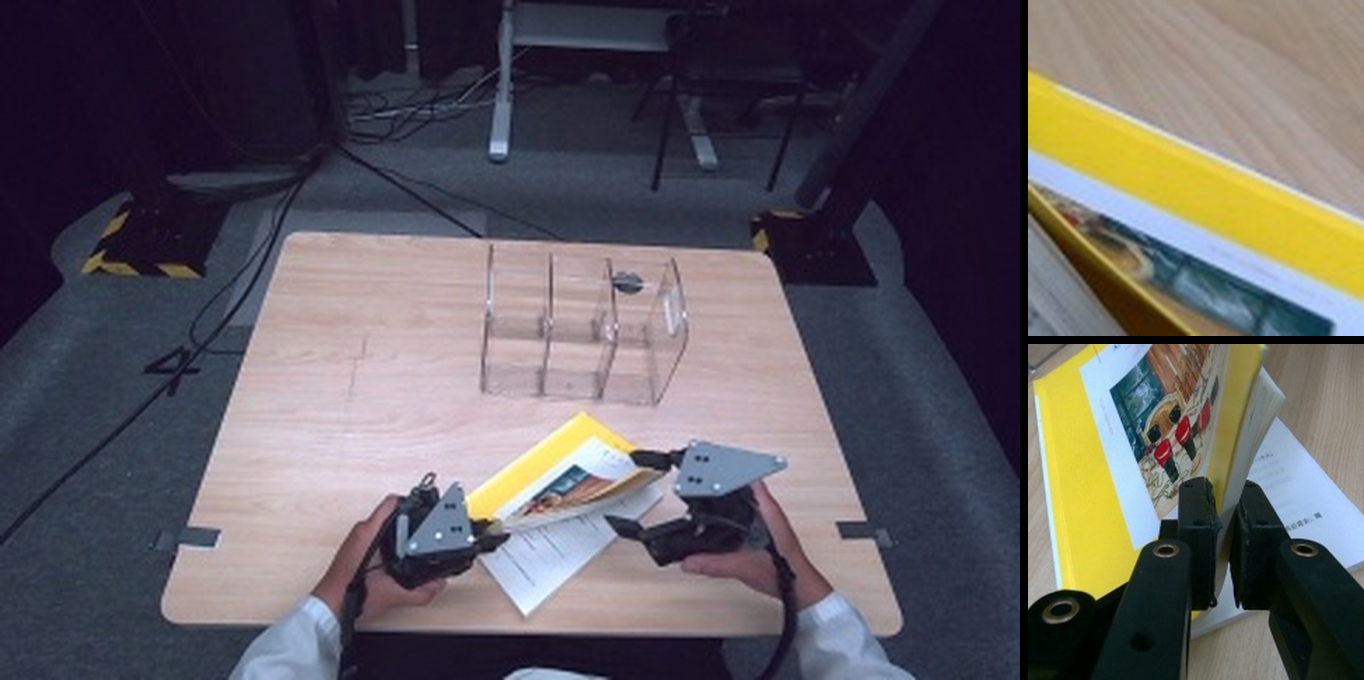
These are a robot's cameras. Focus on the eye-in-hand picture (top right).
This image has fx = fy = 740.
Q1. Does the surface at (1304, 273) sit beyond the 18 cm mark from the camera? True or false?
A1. true

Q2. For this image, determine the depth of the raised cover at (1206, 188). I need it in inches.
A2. About 10.2 in from the camera.

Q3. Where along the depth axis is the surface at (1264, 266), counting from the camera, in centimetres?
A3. It's about 24.1 cm away.

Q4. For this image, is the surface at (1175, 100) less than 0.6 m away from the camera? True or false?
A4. true

